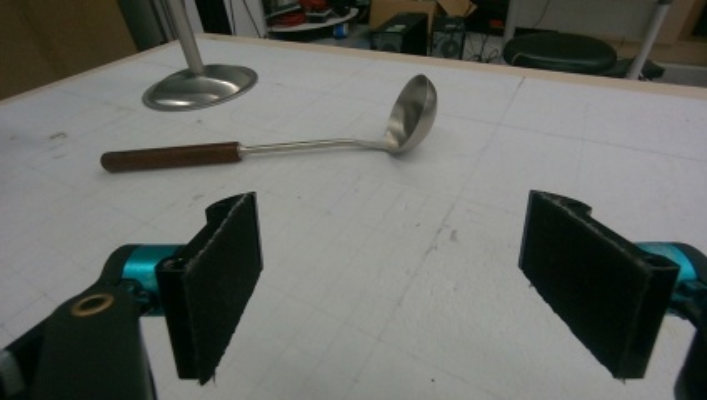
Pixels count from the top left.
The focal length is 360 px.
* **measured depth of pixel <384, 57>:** 20.6 inches
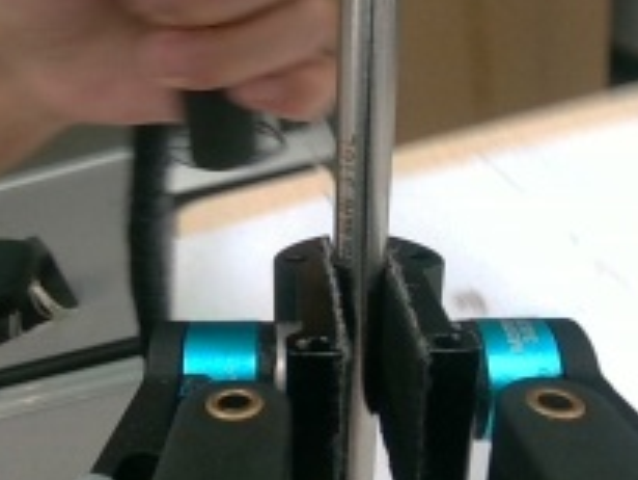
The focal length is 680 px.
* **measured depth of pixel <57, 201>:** 96.5 inches
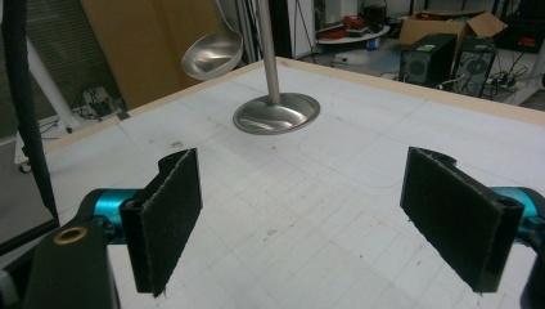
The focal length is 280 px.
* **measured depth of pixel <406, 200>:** 3.9 inches
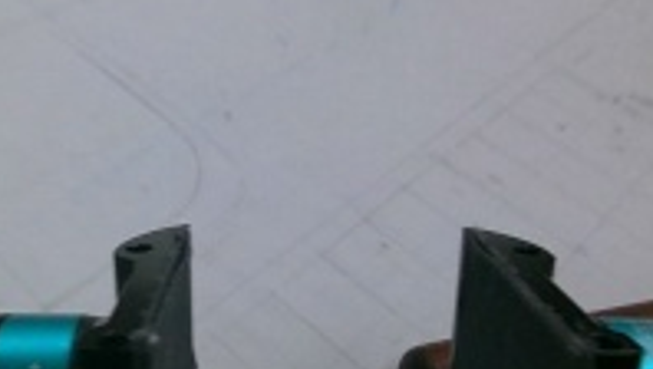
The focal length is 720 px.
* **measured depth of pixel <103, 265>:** 6.8 inches
